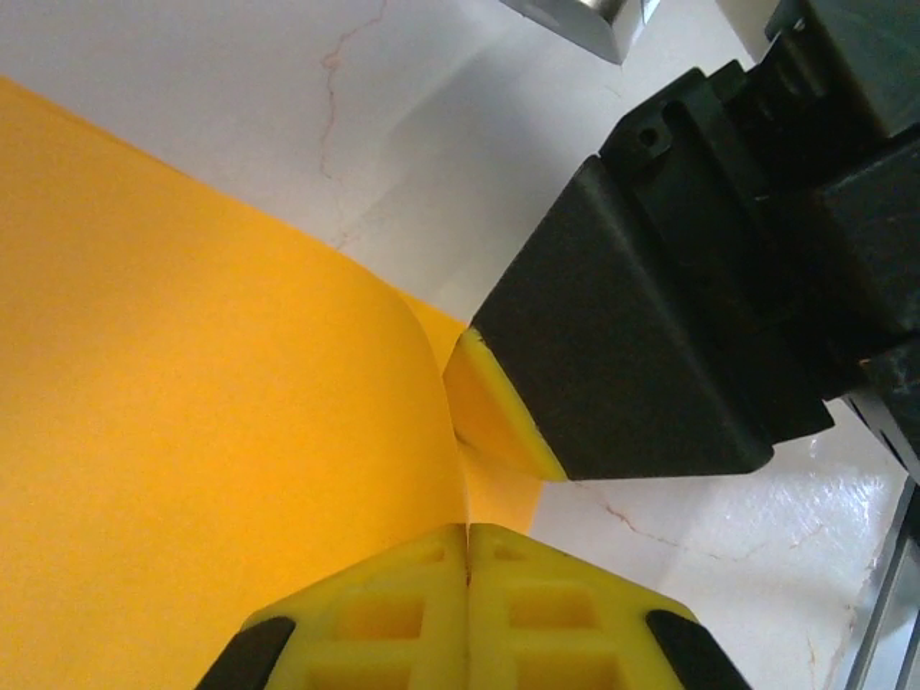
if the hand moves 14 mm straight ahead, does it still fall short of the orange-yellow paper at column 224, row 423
Yes.
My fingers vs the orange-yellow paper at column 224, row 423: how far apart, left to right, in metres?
0.052 m to the left.
